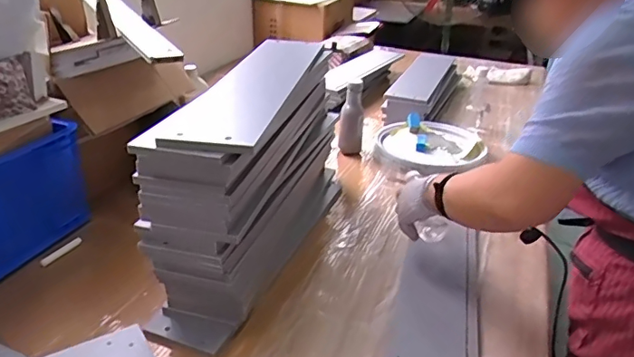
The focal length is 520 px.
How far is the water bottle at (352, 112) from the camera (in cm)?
137.9
